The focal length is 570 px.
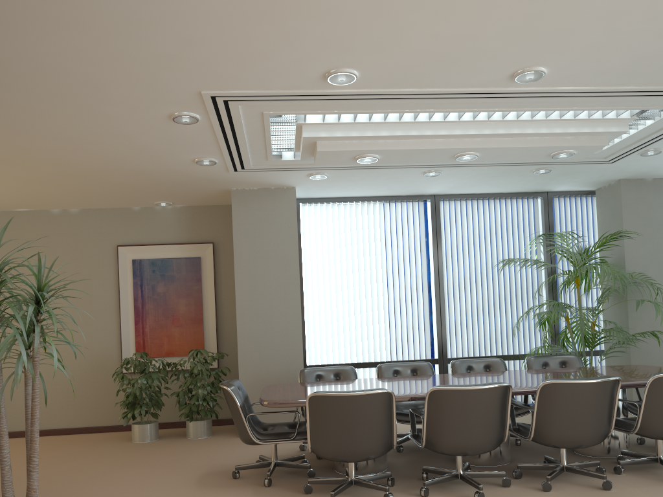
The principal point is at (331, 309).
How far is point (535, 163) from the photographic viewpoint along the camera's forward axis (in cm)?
642

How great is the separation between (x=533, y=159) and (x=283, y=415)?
13.2 ft

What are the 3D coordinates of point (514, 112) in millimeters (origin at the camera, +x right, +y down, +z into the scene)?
(1595, -1712, 4978)

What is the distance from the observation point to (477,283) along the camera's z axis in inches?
315

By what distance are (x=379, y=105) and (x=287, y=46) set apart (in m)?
1.21

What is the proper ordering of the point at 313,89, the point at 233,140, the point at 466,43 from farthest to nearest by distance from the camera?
the point at 233,140 > the point at 313,89 > the point at 466,43

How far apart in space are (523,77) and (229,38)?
2.07 meters

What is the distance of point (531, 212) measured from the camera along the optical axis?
8.12m

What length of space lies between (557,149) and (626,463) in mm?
2832

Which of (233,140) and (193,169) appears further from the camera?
(193,169)

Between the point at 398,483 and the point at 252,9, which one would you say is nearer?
the point at 252,9

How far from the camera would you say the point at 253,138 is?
5.17 metres

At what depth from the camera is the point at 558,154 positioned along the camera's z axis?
17.7ft

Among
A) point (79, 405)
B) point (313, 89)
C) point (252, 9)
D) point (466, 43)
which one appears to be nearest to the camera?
point (252, 9)

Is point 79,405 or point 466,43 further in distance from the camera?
point 79,405

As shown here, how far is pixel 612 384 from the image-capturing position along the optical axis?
4.22 meters

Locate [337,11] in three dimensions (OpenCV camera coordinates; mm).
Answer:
(33, -1620, 3104)

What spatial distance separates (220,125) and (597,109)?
3163mm

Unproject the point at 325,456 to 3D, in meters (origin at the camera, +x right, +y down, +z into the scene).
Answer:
(-0.04, 1.09, 4.22)

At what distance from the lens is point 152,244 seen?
7.77 meters

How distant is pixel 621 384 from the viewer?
14.1 feet

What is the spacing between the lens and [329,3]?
3025mm

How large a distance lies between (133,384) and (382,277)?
11.7 feet
